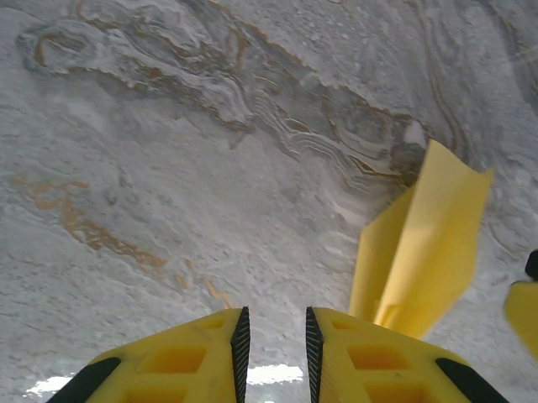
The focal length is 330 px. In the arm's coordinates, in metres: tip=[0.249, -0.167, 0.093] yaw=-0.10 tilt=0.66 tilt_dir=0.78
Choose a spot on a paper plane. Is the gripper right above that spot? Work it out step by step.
Paper plane: pixel (424, 243)
Where the gripper would land: (206, 277)
Error right in the image ~ 0.132 m
Error up in the image ~ 0.014 m
Image right, in the arm's axes = (cos(yaw), sin(yaw)) = (cos(-0.10), sin(-0.10)) = (0.995, -0.100)
Image up, in the arm's axes = (-sin(yaw), cos(yaw)) = (0.100, 0.995)
Move = error right * image right + error up * image up = 0.132 * (0.995, -0.100) + 0.014 * (0.100, 0.995) = (0.133, 0.001) m
Target = tip + move = (0.249, -0.167) + (0.133, 0.001) = (0.382, -0.166) m
Length of the move = sqrt(0.133**2 + 0.001**2) = 0.133 m
Lined up (within 0.02 m)? 0.133 >= 0.02, so no
